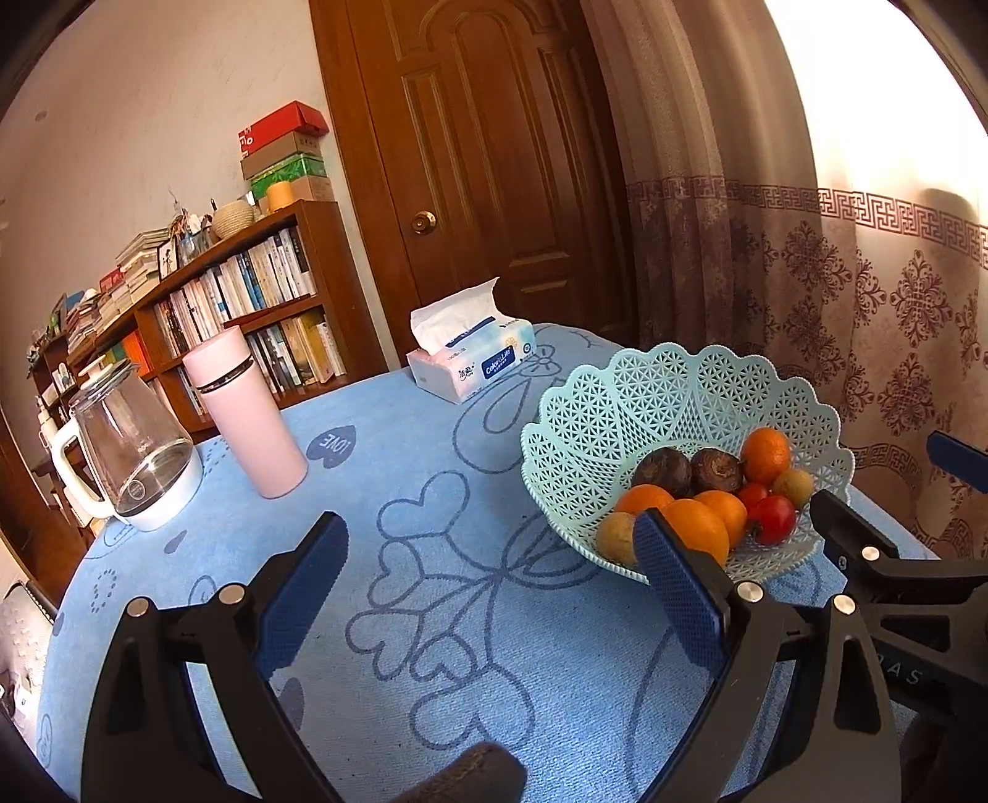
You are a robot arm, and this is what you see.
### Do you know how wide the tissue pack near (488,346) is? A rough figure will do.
14 centimeters

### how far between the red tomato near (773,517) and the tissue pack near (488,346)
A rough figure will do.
32 centimeters

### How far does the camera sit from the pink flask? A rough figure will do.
26 centimeters

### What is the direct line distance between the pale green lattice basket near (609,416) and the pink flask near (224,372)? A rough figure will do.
32 centimeters

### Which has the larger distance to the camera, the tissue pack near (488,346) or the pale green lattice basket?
the tissue pack

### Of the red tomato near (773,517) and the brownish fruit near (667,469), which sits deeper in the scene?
the brownish fruit

